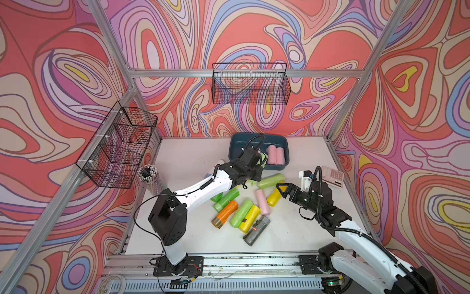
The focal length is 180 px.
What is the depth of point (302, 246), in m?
0.81
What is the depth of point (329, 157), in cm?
113.1
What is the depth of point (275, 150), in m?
1.10
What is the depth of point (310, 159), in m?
1.11
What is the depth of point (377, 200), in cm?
85.1
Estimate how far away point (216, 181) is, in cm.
55.2
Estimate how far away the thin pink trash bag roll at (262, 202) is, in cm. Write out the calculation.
Physical size ≈ 13.4 cm
Endpoints: (259, 189), (266, 215)
Apparent size = √((266 − 259)² + (215 − 189)²) = 27 px
Distance = focal length × physical size / apparent size = 180 × 13.4 / 27 = 89.3 cm
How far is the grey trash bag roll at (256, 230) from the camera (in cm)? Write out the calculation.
Physical size ≈ 15.3 cm
Endpoints: (246, 244), (267, 217)
Apparent size = √((267 − 246)² + (244 − 217)²) = 34 px
Distance = focal length × physical size / apparent size = 180 × 15.3 / 34 = 81.0 cm
